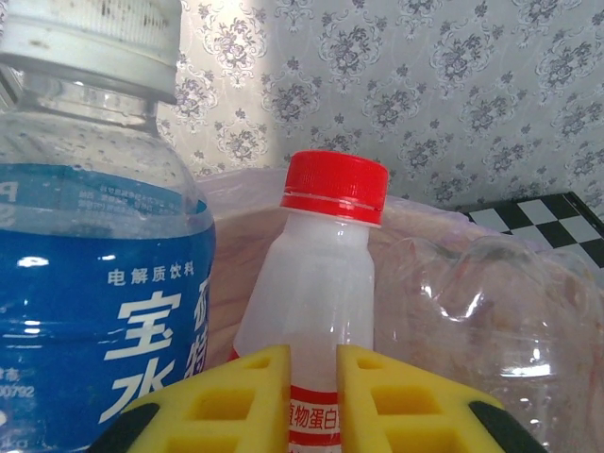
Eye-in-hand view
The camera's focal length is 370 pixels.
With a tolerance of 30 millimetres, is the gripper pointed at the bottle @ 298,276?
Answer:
yes
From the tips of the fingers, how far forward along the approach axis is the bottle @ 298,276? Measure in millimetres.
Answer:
21 millimetres or so.
